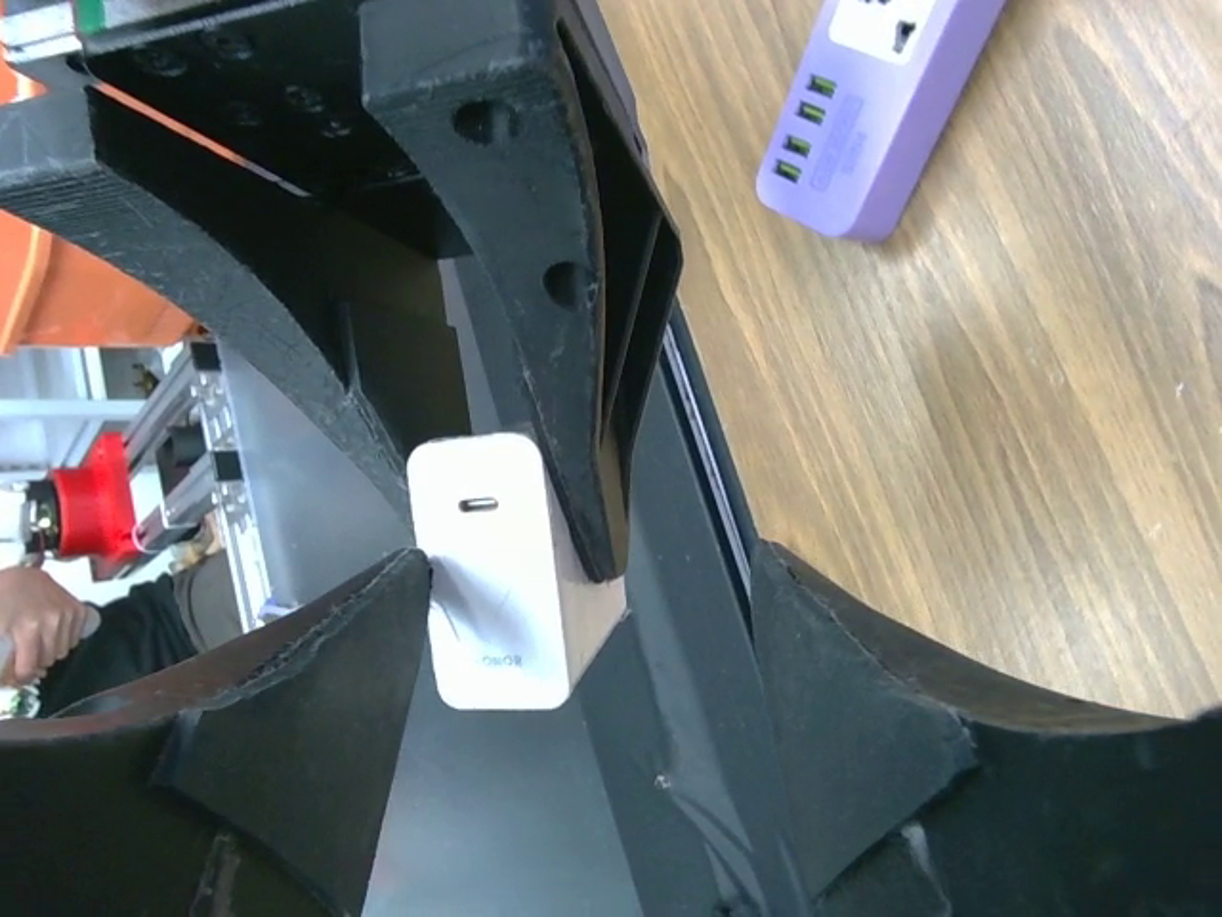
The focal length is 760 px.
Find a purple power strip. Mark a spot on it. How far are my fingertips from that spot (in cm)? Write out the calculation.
Where the fingertips would meet: at (588, 562), depth ~ 14.9 cm
Purple power strip: at (884, 71), depth ~ 25.7 cm
Forward = object depth - fingertip depth = 25.7 - 14.9 = 10.8 cm
Right of the fingertips ~ 9.8 cm
Down from the fingertips ~ -15.4 cm
Distance = sqrt(forward**2 + right**2 + down**2) = sqrt(10.8**2 + 9.8**2 + (-15.4)**2) = 21.2 cm
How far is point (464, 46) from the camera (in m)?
0.08
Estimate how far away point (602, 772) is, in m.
0.42
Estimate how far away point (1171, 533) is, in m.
0.24
